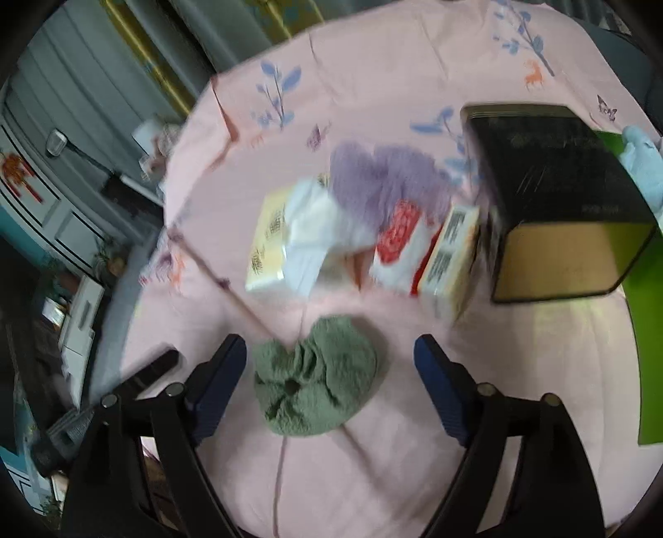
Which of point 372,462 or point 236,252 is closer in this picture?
point 372,462

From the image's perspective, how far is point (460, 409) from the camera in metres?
0.065

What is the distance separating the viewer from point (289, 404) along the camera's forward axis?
0.161 m

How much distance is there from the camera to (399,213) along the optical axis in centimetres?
19.3

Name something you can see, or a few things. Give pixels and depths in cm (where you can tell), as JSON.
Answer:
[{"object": "black box", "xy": [551, 199]}, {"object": "pink printed sheet", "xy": [373, 62], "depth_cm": 38.4}, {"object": "cream box", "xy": [452, 257], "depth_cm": 14.5}, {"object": "green fuzzy scrunchie", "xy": [317, 377], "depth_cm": 16.4}, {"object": "yellow tissue pack", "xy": [274, 236], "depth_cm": 22.1}, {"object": "red-and-white pack", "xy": [398, 244], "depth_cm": 18.3}]

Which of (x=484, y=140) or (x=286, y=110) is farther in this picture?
(x=286, y=110)

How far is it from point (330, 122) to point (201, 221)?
1.012ft

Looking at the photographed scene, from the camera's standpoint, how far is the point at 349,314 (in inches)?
8.43

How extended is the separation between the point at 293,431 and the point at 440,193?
0.766 feet

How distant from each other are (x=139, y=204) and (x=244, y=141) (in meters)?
0.944

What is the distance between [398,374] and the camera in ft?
0.557

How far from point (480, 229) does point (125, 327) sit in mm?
1934

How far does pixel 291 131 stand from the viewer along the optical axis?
18.44 inches

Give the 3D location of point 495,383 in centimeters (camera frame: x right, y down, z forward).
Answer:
(11.1, 7.7, 13.6)

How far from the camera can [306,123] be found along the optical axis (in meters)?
0.462

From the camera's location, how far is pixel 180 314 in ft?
1.020

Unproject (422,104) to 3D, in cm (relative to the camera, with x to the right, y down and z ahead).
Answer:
(15.5, -29.1, 35.2)

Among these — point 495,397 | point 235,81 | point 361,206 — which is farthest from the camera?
point 235,81
